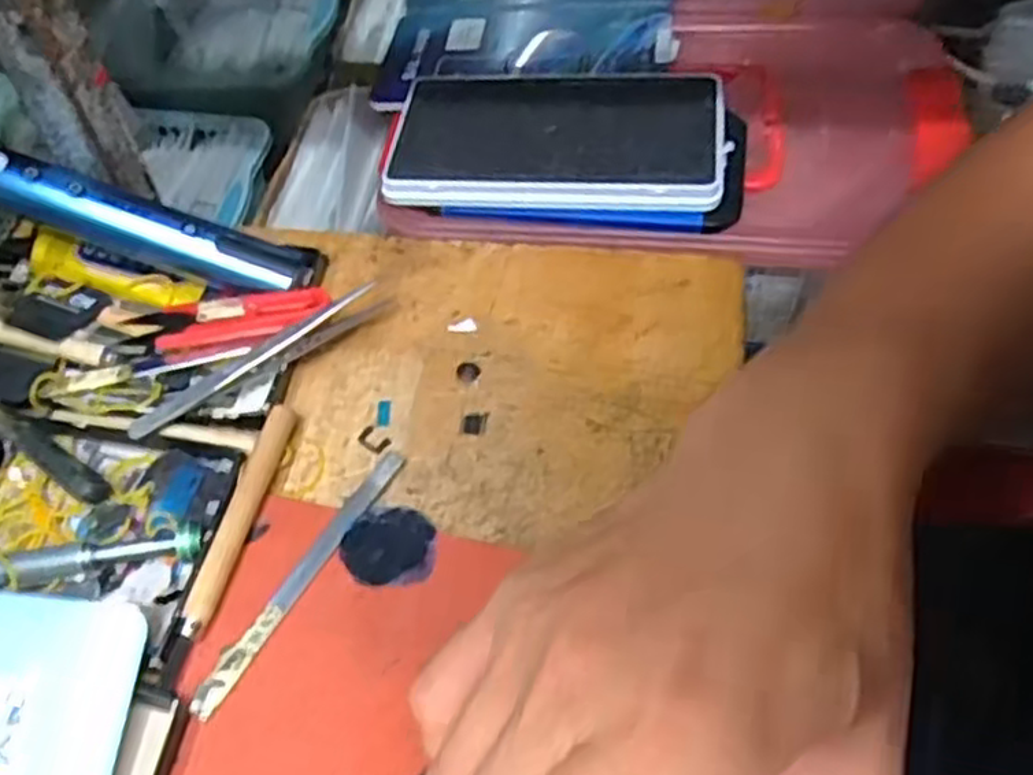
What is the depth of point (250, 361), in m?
0.412
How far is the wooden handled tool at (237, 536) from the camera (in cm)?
37.4
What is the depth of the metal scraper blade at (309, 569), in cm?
36.1
